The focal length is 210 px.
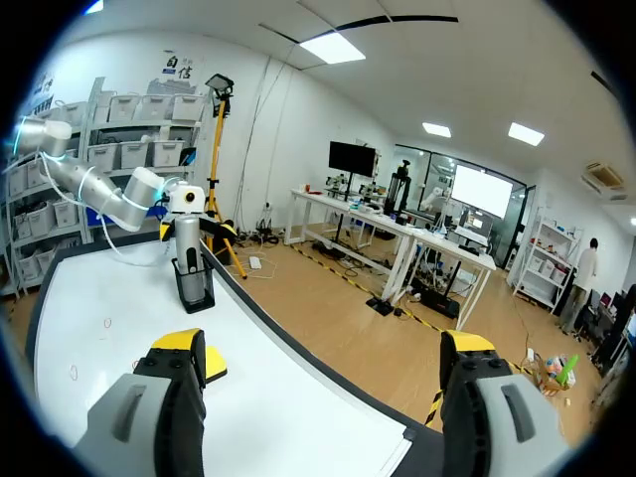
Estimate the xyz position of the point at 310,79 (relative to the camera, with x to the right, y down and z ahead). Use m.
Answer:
(-0.203, -2.667, 2.658)

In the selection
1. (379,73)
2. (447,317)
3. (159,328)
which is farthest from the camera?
(379,73)

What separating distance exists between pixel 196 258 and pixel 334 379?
1.095 feet

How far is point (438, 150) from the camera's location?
4615 millimetres

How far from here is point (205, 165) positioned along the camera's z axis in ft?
6.738

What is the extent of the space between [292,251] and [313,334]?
4.545 feet

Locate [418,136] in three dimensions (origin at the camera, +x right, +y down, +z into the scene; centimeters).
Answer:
(253.5, -281.9, 460.7)

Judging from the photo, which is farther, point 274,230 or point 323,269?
point 274,230

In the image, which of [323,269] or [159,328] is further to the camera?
[323,269]

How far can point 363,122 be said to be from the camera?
13.013 feet

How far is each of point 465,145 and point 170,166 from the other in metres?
5.596

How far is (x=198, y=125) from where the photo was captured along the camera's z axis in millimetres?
1396

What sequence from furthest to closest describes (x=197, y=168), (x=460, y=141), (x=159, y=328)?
(x=460, y=141) > (x=197, y=168) > (x=159, y=328)

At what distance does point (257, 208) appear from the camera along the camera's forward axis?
287.5cm

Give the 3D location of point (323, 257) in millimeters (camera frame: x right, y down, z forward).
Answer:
(6, 184, 2648)

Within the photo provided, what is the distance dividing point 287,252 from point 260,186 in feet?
3.427

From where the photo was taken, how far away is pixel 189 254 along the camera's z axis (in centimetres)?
33.6

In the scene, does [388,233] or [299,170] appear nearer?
[299,170]

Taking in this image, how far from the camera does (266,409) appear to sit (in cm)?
22.0

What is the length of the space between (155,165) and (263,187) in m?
1.699

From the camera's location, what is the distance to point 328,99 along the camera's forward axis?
3.083 meters

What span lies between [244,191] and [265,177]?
14.73 inches

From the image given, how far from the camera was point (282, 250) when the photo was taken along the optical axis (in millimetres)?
2601
